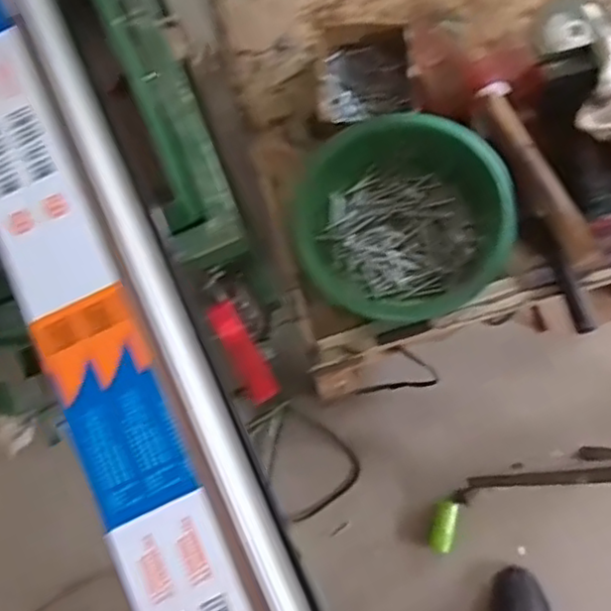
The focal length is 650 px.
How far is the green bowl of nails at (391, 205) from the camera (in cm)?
70.4
